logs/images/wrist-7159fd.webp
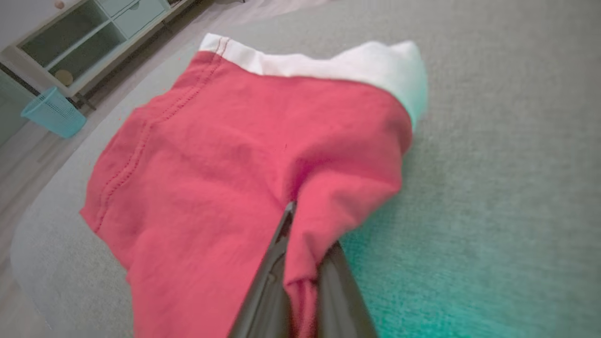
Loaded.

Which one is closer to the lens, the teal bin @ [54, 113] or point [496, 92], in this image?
point [496, 92]
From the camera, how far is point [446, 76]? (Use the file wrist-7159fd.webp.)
139mm
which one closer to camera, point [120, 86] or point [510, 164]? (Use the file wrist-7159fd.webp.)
point [510, 164]
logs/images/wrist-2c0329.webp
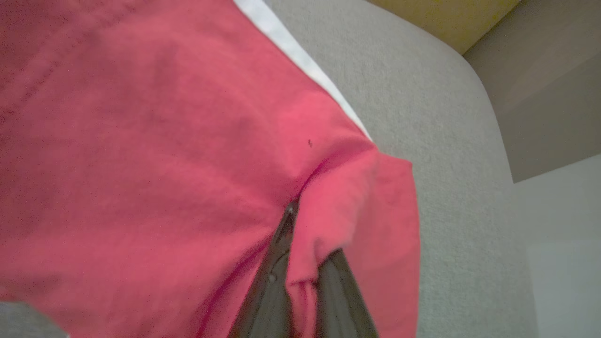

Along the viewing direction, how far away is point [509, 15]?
339mm
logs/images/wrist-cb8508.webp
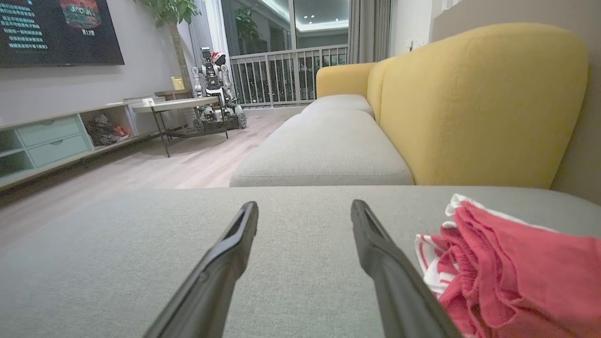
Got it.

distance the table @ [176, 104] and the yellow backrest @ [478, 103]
2309mm
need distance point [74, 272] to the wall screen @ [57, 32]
2785mm
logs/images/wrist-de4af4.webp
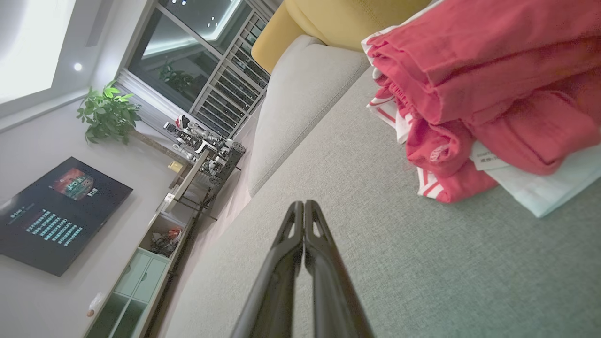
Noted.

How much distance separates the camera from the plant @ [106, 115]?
3090mm
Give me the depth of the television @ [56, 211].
2124mm
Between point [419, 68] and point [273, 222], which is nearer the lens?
point [419, 68]
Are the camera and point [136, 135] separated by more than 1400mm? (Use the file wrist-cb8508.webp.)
yes
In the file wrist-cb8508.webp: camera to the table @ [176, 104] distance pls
2121mm
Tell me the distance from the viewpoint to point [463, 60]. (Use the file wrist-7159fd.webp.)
141mm
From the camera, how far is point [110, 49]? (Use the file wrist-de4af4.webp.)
3355mm
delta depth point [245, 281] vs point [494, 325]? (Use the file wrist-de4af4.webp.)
208mm
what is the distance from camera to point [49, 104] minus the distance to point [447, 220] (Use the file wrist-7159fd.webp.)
1246mm
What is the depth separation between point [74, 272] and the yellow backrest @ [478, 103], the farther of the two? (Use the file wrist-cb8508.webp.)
191mm
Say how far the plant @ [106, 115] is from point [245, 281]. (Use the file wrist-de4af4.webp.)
3945mm
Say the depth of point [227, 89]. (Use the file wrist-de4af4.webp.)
4030mm
